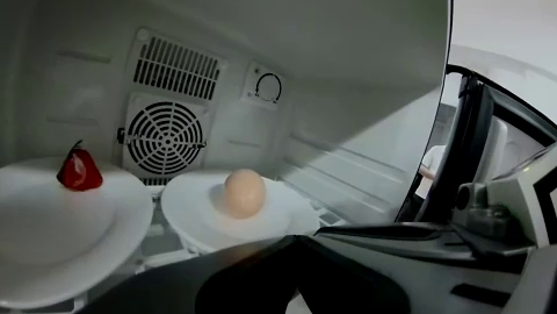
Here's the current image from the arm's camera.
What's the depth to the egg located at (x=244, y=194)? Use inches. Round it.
It's about 6 inches away.
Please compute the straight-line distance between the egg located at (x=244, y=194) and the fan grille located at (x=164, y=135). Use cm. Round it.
It comes to 11 centimetres.
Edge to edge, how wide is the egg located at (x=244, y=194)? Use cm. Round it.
About 4 centimetres.
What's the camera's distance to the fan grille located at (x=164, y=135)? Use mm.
It's 154 millimetres away.
